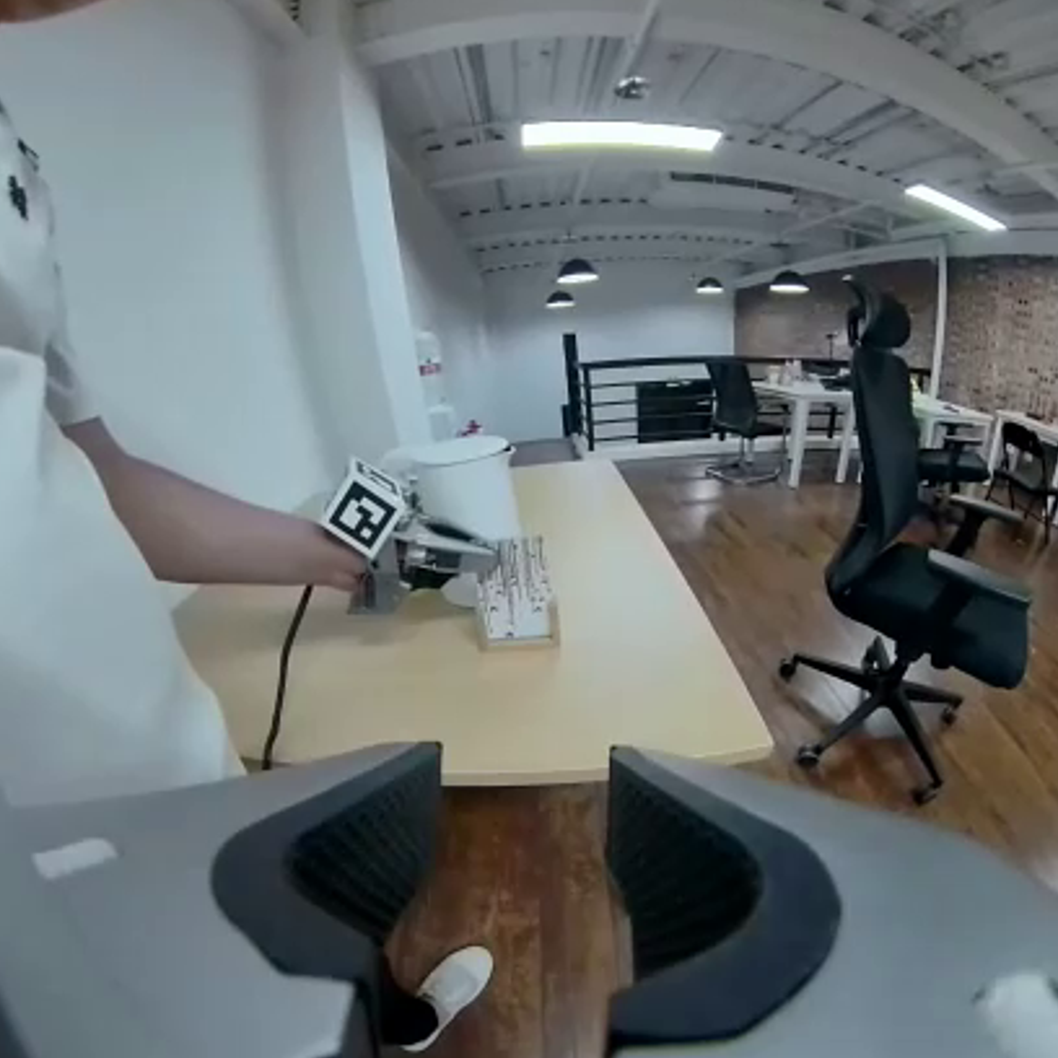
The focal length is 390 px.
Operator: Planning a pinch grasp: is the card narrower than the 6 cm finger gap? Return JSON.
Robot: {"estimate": false}
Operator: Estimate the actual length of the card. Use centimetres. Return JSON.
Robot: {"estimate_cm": 12.9}
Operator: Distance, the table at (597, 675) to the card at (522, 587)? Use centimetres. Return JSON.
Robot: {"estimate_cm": 13.3}
